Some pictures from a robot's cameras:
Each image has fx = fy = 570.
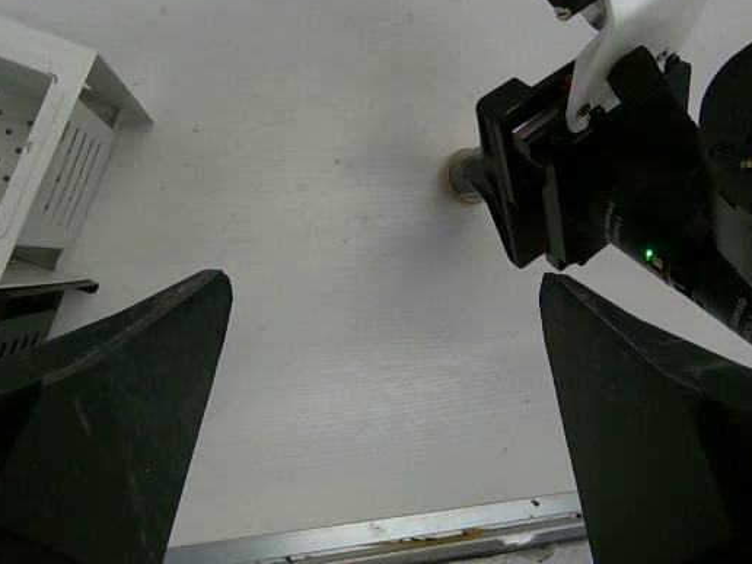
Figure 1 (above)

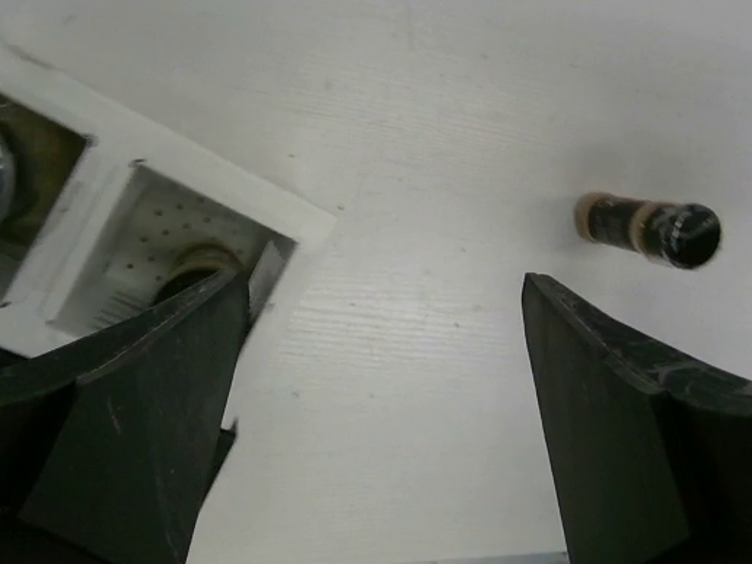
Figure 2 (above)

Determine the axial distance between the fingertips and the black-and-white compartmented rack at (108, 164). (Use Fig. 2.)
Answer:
7.8 centimetres
